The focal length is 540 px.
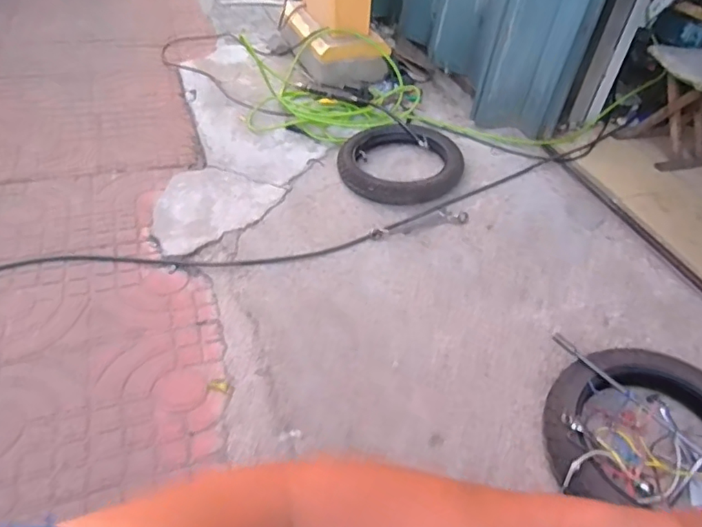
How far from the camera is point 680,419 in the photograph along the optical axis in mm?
915

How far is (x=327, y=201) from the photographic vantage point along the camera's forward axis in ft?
4.621

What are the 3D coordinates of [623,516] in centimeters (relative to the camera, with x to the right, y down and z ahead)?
(18.1, 16.8, 34.9)

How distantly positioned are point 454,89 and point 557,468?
144.7 cm

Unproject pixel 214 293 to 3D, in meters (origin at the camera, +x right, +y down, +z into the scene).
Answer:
(-0.289, 0.064, 1.175)

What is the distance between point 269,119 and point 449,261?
79.5 cm

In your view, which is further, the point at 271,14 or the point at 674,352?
the point at 271,14

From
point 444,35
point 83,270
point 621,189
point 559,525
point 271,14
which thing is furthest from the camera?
point 271,14

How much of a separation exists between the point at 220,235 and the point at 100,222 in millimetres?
298

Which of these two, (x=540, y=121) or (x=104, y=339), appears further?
(x=540, y=121)

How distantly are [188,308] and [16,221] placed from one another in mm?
491

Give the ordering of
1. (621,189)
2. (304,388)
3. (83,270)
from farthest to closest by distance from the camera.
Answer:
(621,189) > (83,270) > (304,388)

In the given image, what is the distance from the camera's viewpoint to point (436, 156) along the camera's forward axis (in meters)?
1.511

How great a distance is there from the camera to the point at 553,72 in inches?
57.73

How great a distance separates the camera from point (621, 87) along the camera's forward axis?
183.0cm

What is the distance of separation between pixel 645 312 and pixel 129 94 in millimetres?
1658

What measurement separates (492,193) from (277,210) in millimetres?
560

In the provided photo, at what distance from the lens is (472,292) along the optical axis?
3.861 feet

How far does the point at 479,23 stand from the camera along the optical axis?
1771 millimetres

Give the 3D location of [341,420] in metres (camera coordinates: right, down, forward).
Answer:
(-0.015, 0.271, 0.941)

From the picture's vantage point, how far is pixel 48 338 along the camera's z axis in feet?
3.467

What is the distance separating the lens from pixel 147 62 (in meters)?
2.009
